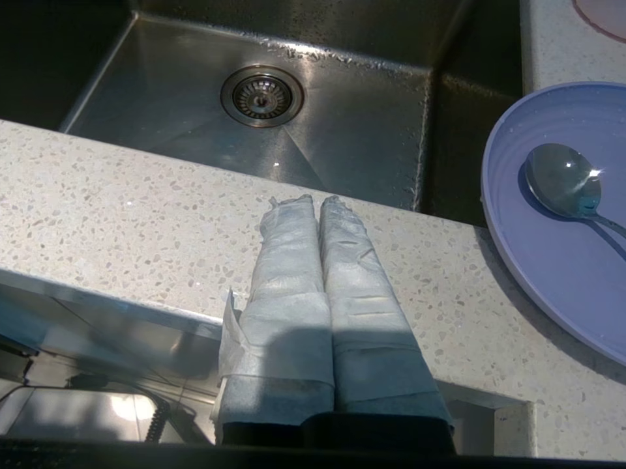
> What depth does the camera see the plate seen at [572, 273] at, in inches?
9.9 in
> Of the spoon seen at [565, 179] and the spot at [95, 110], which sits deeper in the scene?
the spot at [95, 110]
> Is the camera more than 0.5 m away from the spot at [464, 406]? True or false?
false
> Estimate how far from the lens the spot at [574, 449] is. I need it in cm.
21.4 cm
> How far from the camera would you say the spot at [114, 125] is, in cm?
54.8 cm
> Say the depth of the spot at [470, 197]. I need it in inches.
15.8 in
